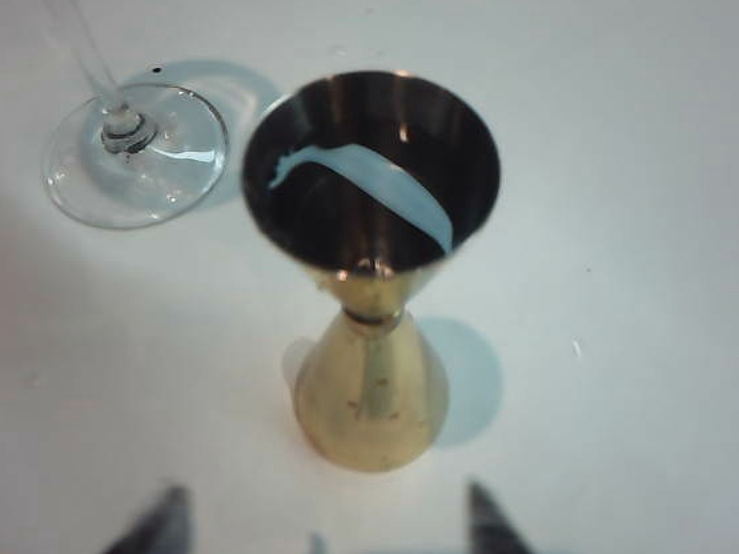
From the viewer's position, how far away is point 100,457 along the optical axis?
0.656ft

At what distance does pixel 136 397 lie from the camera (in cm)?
20.8

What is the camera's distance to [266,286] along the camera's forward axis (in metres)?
0.227

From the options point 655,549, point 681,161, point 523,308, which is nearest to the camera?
point 655,549

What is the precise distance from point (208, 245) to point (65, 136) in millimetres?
84

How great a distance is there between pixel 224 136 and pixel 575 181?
0.487 feet

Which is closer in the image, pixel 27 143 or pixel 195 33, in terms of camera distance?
pixel 27 143

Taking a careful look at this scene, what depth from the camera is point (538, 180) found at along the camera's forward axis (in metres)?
0.247

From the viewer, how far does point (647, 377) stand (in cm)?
20.9

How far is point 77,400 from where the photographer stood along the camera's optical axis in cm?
20.8

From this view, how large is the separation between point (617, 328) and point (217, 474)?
5.75 inches

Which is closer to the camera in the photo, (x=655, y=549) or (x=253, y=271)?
(x=655, y=549)

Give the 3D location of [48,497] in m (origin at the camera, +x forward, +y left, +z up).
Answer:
(0.195, 0.100, -0.069)

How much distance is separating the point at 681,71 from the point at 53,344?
28.7 cm

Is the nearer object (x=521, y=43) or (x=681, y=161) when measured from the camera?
(x=681, y=161)

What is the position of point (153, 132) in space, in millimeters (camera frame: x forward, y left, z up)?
(248, 88, 59)

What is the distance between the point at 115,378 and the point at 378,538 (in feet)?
0.338

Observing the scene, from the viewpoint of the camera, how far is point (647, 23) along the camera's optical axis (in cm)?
29.0

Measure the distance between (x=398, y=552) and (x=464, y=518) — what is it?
0.022 meters

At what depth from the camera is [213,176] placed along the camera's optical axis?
0.247 meters

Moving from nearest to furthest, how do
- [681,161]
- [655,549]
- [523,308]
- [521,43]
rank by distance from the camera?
[655,549] → [523,308] → [681,161] → [521,43]

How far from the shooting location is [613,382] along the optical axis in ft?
0.684

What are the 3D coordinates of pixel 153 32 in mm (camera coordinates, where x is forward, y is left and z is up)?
(289, 102, 116)
